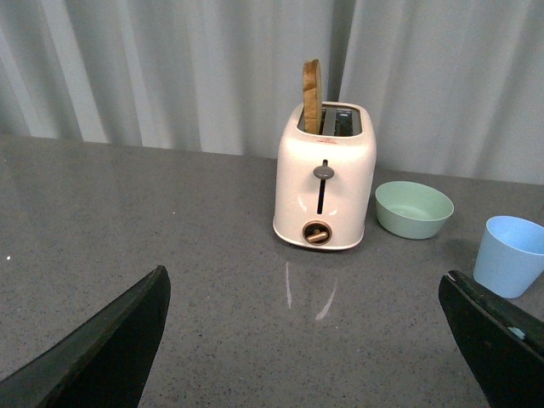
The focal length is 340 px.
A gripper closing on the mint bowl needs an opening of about 11.6 cm.
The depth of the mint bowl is 59.3 cm.
